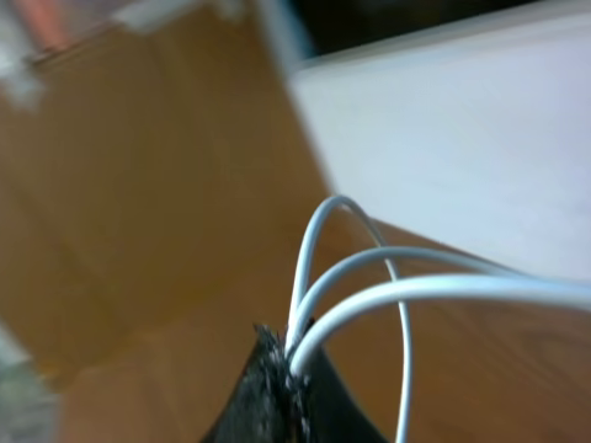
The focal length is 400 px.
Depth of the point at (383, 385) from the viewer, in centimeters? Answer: 56.2 cm
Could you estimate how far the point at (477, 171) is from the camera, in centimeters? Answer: 60.3 cm
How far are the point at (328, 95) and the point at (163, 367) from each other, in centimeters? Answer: 65.4 cm
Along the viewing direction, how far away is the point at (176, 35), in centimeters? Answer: 80.9 cm
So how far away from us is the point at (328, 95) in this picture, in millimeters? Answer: 841 mm
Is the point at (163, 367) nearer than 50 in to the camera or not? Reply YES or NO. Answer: YES
